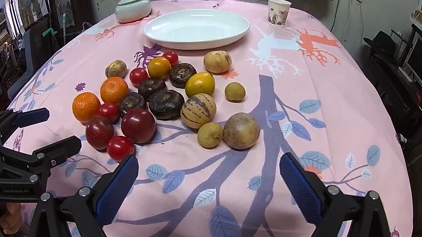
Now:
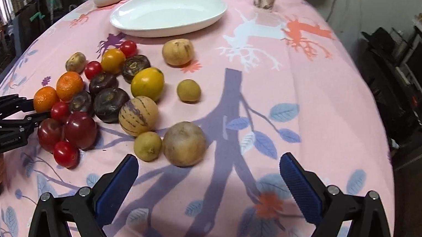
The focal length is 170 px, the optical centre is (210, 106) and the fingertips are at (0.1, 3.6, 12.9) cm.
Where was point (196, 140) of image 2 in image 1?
[255, 124]
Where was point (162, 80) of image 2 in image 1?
[213, 82]
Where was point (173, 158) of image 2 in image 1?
[236, 141]
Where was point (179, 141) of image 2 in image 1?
[242, 125]
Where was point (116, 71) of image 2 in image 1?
[163, 77]
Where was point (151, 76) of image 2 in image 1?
[205, 79]
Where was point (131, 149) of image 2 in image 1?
[194, 139]
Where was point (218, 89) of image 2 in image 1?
[256, 91]
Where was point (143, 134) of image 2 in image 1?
[207, 123]
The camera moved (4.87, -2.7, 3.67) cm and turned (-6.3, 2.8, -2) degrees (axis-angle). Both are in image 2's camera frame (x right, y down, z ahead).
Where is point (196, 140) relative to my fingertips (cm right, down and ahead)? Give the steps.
In image 1: (255, 124)
Lens distortion: small
With the camera's turn undone = (255, 124) rotated by (6.3, -2.8, 2) degrees = (246, 107)
Shift in x = 246 - 196 = 50 px
Pixels from centre = 246 - 210 = 36 px
Depth = (focal length · move right - pixels from centre · move ahead) / shift = (170 · 4.87 - 36 · 3.67) / 50 = (827.9 - 132.12) / 50 = 695.78 / 50 = 13.9 cm
Right of the camera = (x - centre x) · depth / focal length = (196 - 210) · 13.9 / 170 = -1.1 cm
Down from the camera = (y - centre y) · depth / focal length = (140 - 106) · 13.9 / 170 = 2.8 cm
From the fingertips = (right, down, depth) - fingertips = (-1.1, 2.8, 13.9) - (0.1, 3.6, 12.9) = (-1.2, -0.8, 1.0) cm
Between the fingers? maybe
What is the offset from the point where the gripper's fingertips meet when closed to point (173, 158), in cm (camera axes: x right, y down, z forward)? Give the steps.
In image 1: (236, 141)
Lens distortion: small
With the camera's turn undone = (236, 141) rotated by (6.3, -2.8, 2) degrees = (226, 122)
Shift in x = 226 - 173 = 53 px
Pixels from centre = 226 - 210 = 16 px
Depth = (focal length · move right - pixels from centre · move ahead) / shift = (170 · 4.87 - 16 · 3.67) / 53 = (827.9 - 58.72) / 53 = 769.18 / 53 = 14.5 cm
Right of the camera ≈ -3.3 cm
Down from the camera ≈ 4.7 cm
From the fingertips = (right, down, depth) - fingertips = (-3.3, 4.7, 14.5) - (0.1, 3.6, 12.9) = (-3.4, 1.1, 1.6) cm
Between the fingers? maybe
